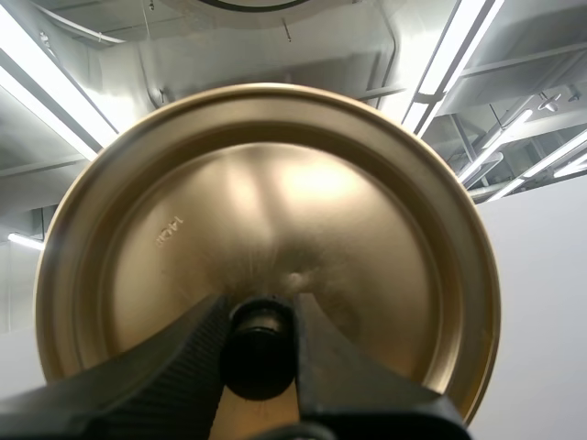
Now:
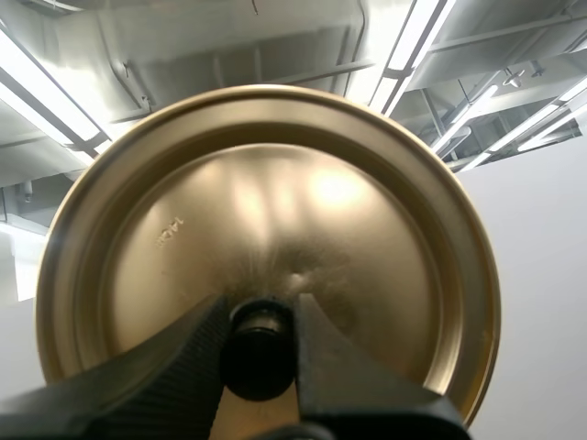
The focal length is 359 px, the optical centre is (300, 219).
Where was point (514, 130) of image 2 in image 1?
[549, 156]
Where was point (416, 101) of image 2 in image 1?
[446, 126]
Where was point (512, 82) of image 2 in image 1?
[547, 106]
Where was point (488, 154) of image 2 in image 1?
[521, 180]
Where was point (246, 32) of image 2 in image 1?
[278, 59]
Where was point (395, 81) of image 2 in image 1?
[426, 105]
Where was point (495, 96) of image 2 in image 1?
[529, 121]
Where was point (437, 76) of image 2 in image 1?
[469, 101]
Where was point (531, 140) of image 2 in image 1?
[568, 166]
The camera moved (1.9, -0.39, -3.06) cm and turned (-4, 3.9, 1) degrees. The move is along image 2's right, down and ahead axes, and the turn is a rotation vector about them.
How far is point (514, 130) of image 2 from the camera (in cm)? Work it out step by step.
Same point in image 1: (549, 156)
Lens distortion: small
Corrected for the turn = (549, 156) rotated by (4, -3.9, -1) degrees = (516, 129)
Parallax in x = 516 - 514 = 2 px, too small to triangulate
Depth by eye ≈ 435.0 cm
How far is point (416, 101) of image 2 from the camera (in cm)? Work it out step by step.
Same point in image 1: (446, 126)
Lens distortion: small
Corrected for the turn = (446, 126) rotated by (4, -3.9, -1) degrees = (419, 99)
Parallax in x = 419 - 416 = 3 px, too small to triangulate
Depth by eye ≈ 407.8 cm
